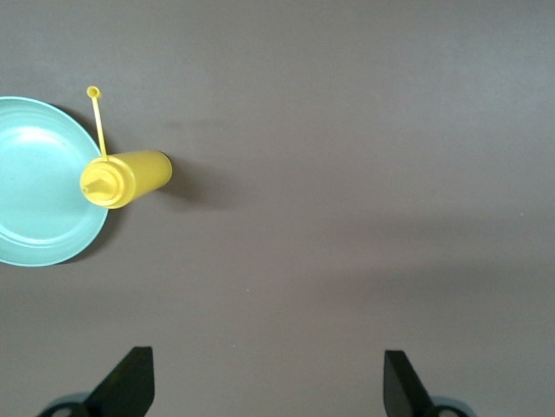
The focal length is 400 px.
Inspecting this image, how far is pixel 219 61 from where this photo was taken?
47.3cm

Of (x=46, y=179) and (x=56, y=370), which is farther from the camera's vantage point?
(x=56, y=370)

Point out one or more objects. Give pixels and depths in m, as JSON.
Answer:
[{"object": "mint-green plate", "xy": [20, 181], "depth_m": 0.490}, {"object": "yellow squeeze bottle", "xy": [123, 179], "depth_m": 0.352}]

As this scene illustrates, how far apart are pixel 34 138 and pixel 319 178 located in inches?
13.60

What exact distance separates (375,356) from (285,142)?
1.049ft

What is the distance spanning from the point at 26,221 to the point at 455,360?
59.9 cm

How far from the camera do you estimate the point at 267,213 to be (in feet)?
1.655

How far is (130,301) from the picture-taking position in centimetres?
52.4

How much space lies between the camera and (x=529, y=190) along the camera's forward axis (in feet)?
1.651

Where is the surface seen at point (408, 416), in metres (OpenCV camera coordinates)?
(0.039, 0.061, 0.112)

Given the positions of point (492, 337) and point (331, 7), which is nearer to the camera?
point (331, 7)

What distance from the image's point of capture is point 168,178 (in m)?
0.487

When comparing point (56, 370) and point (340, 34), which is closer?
point (340, 34)

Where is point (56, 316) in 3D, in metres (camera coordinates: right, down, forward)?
(-0.289, 0.142, 0.527)

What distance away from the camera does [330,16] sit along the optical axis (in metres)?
0.465

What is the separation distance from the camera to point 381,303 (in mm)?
528

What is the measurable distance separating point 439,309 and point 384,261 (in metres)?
0.107

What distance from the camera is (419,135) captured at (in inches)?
19.29
